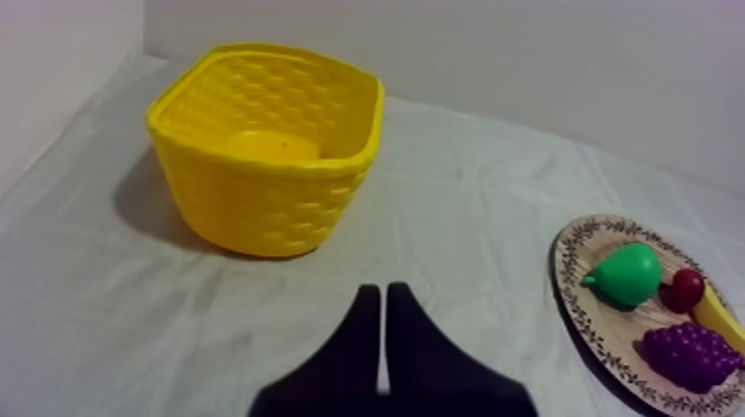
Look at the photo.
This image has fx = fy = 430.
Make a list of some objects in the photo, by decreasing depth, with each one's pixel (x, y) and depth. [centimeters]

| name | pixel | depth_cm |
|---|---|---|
| yellow basket | [261, 150] | 49.3 |
| red toy cherry | [687, 287] | 41.6 |
| yellow toy banana | [710, 313] | 40.1 |
| green toy pear | [631, 275] | 39.6 |
| round patterned plate | [611, 334] | 37.9 |
| purple toy grapes | [694, 357] | 32.0 |

